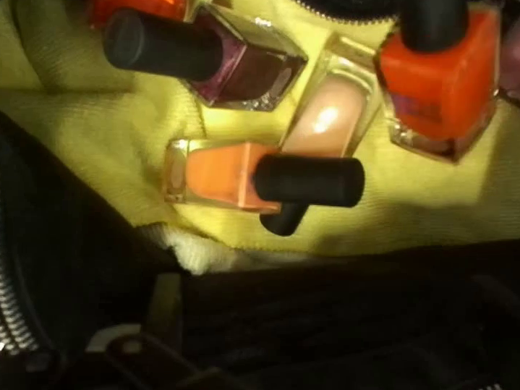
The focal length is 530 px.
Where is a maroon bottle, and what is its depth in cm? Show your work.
Pixel: (226, 54)
Opposite edges: (191, 89), (218, 7)
Apparent size = sqrt((218 - 191)^2 + (89 - 7)^2) = 86 px
True size: about 2.8 cm
Depth = focal length * true size / apparent size = 530 * 2.8 / 86 = 17.3 cm
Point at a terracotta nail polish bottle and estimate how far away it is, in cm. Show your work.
Pixel: (439, 54)
Opposite edges: (378, 55), (498, 60)
Apparent size = sqrt((498 - 378)^2 + (60 - 55)^2) = 120 px
True size: about 3.6 cm
Depth = focal length * true size / apparent size = 530 * 3.6 / 120 = 15.9 cm
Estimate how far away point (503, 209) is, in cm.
20.2
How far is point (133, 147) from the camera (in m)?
0.217
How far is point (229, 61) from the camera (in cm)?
17.4
